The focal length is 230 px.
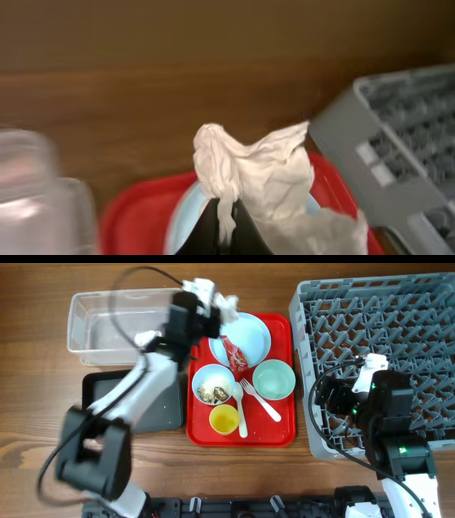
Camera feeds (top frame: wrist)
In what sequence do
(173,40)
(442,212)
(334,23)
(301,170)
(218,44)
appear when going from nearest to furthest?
(301,170), (442,212), (173,40), (218,44), (334,23)

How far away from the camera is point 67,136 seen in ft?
0.892

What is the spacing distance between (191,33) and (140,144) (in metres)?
0.180

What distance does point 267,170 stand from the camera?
0.455ft

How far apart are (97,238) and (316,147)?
0.304 m

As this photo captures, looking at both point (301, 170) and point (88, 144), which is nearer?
point (301, 170)

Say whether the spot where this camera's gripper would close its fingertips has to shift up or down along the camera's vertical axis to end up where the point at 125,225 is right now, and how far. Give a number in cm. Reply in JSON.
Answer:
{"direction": "down", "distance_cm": 6.6}

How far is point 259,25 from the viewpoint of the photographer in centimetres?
37.3

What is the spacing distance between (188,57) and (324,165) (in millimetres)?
269

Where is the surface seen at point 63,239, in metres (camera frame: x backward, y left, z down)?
(-0.212, 0.153, 0.104)

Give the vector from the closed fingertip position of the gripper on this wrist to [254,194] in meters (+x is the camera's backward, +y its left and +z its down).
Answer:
(-0.033, -0.016, 0.003)

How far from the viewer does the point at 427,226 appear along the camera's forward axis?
25.2 cm

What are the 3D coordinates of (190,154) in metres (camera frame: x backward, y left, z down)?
(-0.298, 0.048, 0.034)

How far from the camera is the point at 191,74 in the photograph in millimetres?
375

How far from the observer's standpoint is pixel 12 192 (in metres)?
0.220

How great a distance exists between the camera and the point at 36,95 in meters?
0.290

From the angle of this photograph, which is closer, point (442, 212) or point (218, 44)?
point (442, 212)

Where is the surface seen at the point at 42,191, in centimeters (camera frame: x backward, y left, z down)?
(-22.7, 18.5, 6.3)

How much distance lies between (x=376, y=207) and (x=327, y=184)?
0.209 feet

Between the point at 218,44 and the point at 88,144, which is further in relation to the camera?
the point at 218,44

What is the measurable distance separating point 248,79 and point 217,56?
66 millimetres

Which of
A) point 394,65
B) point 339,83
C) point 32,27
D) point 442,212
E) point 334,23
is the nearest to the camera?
point 442,212

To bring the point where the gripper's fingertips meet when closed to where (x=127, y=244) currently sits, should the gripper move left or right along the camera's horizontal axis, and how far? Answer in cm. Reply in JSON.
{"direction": "left", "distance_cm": 9.8}

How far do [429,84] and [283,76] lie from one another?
26.4 centimetres

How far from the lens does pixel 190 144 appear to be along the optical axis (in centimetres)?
30.6

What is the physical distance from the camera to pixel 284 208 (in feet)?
0.413

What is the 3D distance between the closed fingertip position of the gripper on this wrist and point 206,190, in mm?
36
